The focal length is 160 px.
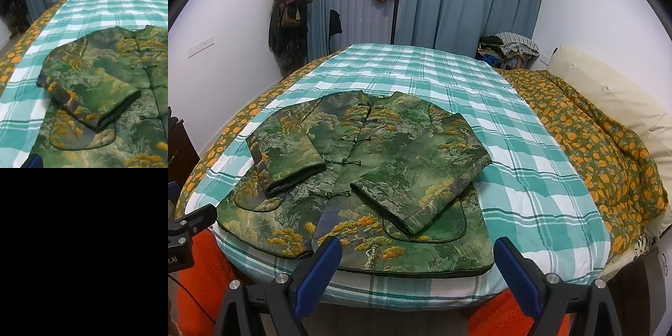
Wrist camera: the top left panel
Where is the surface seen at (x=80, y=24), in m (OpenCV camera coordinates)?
(-0.026, -0.323, 0.819)

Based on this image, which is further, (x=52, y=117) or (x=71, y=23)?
(x=71, y=23)

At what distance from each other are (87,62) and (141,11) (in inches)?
25.88

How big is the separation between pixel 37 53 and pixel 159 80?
511 millimetres

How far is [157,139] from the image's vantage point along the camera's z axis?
0.826 feet

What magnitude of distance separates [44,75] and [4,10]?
2.27m

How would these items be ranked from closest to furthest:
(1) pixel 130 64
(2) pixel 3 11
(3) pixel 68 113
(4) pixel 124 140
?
(4) pixel 124 140
(3) pixel 68 113
(1) pixel 130 64
(2) pixel 3 11

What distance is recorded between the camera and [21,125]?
0.40 metres

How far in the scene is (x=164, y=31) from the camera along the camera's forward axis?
572mm

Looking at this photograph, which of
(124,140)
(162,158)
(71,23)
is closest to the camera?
(162,158)

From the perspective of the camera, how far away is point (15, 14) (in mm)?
2126

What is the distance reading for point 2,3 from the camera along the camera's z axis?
1895mm

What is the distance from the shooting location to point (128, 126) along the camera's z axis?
299 mm

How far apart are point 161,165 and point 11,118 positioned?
0.41m

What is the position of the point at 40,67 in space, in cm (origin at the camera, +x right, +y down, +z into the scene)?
(-16.3, -6.6, 58.1)

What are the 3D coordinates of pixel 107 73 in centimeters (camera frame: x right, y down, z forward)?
(6.5, -3.1, 45.2)

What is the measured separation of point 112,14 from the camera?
2.843 ft

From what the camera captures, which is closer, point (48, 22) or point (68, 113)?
point (68, 113)

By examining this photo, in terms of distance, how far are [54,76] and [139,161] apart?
10.77 inches

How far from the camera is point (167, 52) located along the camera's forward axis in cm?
47.3

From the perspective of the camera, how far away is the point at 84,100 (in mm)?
348

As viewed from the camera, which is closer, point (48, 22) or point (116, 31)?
point (116, 31)

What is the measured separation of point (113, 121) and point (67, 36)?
52.6 centimetres
